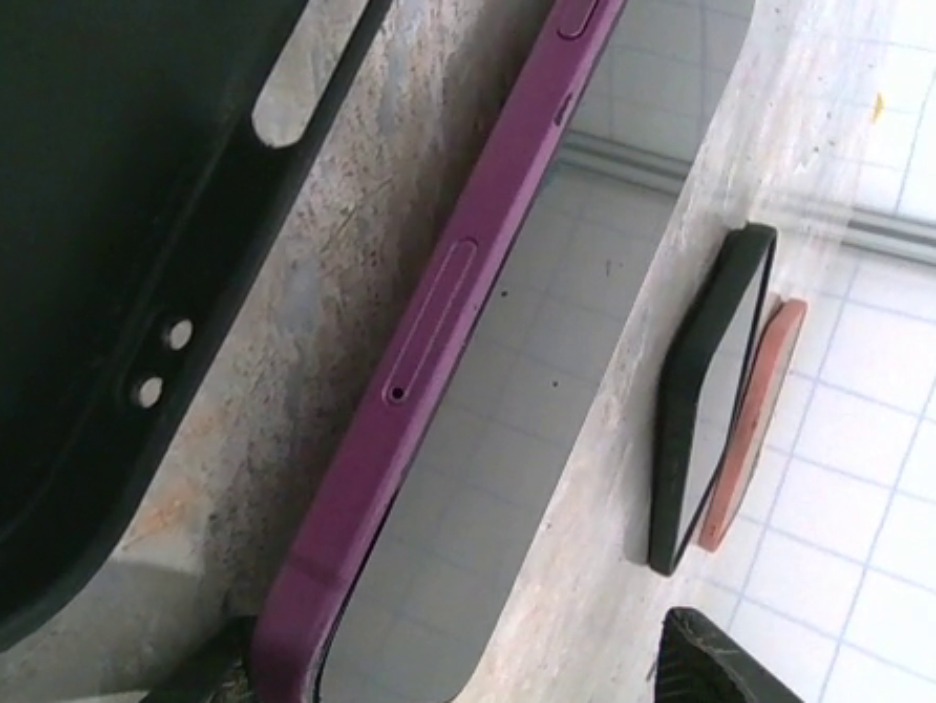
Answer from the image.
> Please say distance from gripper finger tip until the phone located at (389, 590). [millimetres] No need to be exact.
12 mm, roughly.
